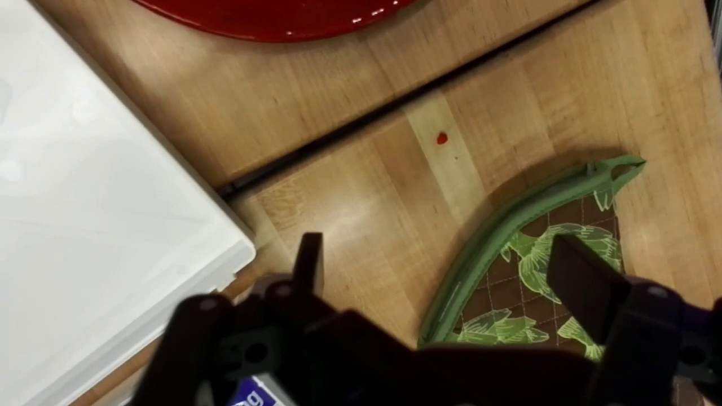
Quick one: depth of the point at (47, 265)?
0.244 metres

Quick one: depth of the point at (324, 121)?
0.252 metres

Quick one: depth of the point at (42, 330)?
0.253 metres

